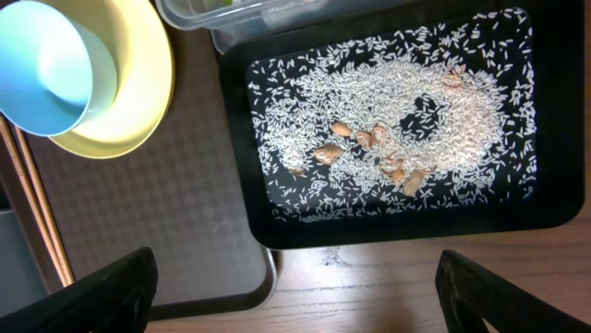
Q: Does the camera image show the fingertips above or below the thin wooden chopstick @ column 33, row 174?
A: below
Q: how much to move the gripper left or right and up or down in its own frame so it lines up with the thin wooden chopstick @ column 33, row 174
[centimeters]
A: 31.1 left, 8.6 down
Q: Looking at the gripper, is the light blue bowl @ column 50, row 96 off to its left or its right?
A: left
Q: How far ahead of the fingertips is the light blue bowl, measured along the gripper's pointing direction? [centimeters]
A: 25.0
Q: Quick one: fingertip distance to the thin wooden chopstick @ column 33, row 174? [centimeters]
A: 40.4
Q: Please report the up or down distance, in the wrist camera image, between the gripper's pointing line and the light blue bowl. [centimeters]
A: 0.5 up
